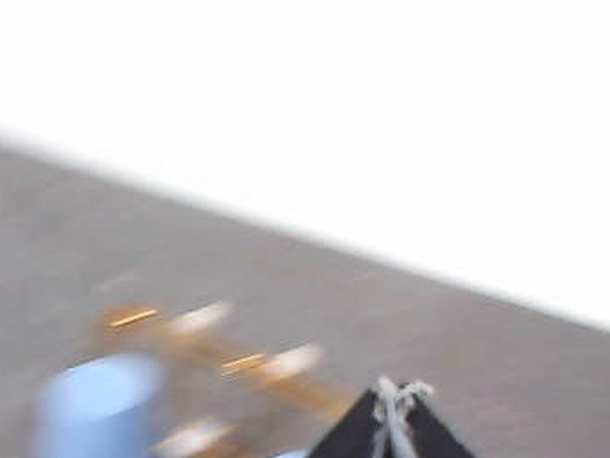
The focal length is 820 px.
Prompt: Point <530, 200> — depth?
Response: 32.7 in

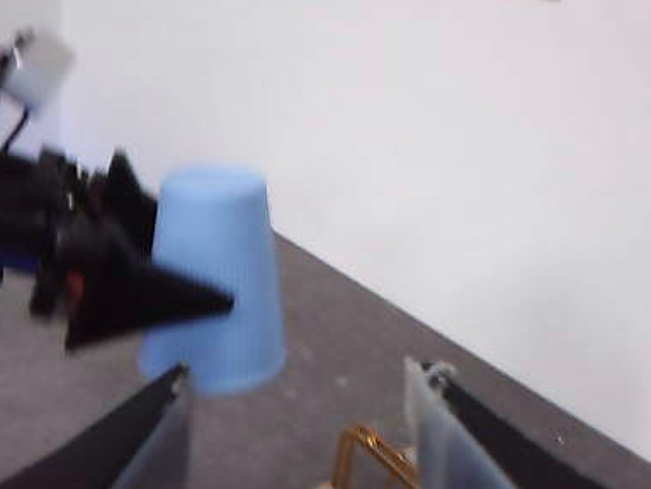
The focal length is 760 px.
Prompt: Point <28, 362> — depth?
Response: 33.4 in

